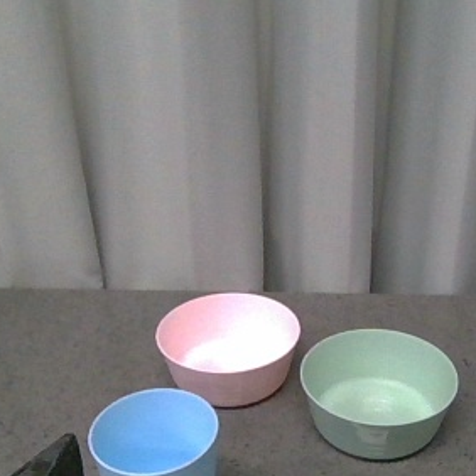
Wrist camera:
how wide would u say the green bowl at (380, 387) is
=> Just about 11.3cm.
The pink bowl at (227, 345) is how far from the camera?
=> Roughly 60.9cm.
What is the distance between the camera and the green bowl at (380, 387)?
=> It's roughly 55.5cm from the lens.
